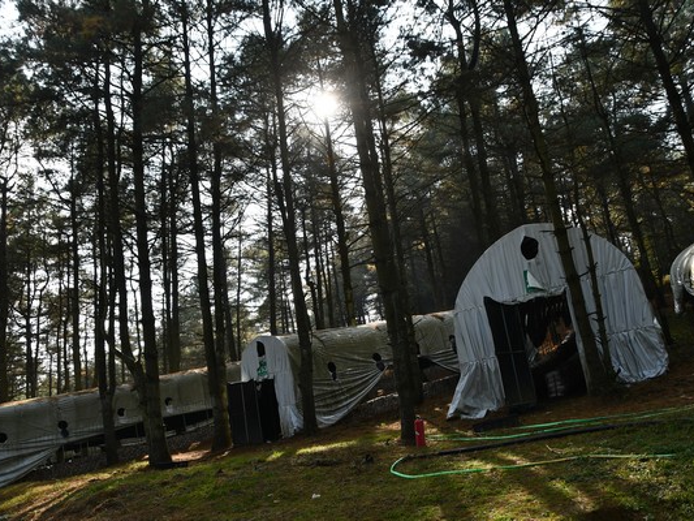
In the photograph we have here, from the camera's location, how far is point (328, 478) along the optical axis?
7506 mm

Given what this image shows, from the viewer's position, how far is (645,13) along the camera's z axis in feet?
37.9

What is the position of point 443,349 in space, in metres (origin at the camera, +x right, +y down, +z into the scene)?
(3.49, 3.23, 19.66)

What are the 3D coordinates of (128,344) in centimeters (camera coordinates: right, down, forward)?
(-550, 211, 1373)

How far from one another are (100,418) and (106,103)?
11.0 meters

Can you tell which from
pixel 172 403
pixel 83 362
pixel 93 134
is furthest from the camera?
pixel 83 362

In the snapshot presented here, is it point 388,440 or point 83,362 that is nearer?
point 388,440

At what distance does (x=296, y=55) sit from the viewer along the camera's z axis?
43.9 ft

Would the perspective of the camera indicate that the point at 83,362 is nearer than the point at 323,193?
No

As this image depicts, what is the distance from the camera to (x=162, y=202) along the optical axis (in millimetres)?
18366

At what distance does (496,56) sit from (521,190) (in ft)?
35.6

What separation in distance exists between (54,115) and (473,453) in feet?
41.0

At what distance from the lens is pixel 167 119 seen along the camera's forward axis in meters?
13.0

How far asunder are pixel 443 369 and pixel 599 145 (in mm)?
9439

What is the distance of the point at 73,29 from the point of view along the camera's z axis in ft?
38.3

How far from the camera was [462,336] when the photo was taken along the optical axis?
12673 millimetres

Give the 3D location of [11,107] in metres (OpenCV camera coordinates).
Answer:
(-7.88, -3.59, 12.83)

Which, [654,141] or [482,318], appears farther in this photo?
[654,141]

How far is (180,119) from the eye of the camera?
542 inches

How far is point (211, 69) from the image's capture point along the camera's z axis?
15635mm

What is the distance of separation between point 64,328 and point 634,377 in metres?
26.5

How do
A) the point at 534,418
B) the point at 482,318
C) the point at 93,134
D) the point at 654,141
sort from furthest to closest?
the point at 654,141 > the point at 93,134 > the point at 482,318 > the point at 534,418

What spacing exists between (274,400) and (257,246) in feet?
48.3
